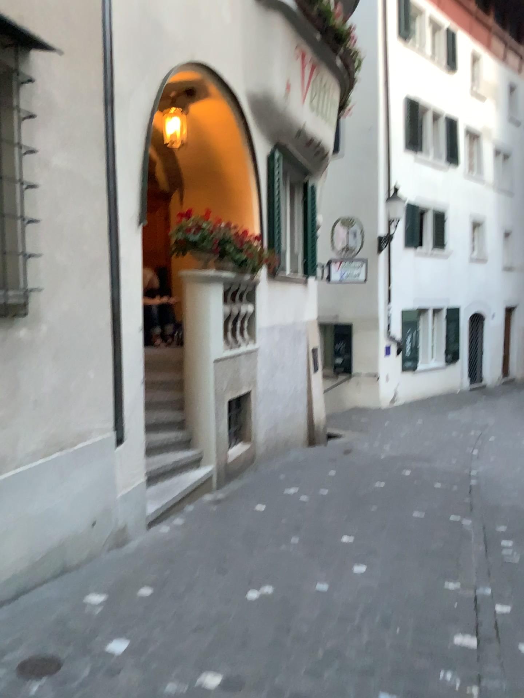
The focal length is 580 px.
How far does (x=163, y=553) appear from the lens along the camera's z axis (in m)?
4.07

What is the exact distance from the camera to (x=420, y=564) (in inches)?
161

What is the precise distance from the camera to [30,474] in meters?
3.28

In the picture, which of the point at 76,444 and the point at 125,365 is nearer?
the point at 76,444

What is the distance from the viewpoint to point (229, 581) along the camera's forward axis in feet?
12.0

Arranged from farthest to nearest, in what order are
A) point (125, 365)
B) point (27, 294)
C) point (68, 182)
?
point (125, 365) > point (68, 182) > point (27, 294)

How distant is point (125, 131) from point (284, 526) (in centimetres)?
327

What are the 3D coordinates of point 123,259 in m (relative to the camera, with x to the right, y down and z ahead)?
(-0.99, -0.59, 4.19)

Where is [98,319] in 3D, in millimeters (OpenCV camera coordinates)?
(-1100, -151, 3934)

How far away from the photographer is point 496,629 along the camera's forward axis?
3188mm

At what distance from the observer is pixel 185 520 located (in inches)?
188

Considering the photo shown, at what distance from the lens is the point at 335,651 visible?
280cm

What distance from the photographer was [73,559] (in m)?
3.67

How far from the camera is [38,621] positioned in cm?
293

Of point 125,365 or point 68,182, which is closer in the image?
point 68,182

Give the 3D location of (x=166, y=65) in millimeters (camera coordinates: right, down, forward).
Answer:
(-759, -2222, 4680)

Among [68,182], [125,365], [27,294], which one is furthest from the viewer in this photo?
[125,365]

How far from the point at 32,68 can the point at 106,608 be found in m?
3.01

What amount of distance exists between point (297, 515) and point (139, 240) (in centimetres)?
260

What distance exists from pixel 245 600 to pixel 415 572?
128cm

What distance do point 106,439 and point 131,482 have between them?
1.69 ft

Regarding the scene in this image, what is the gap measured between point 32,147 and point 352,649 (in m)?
3.16
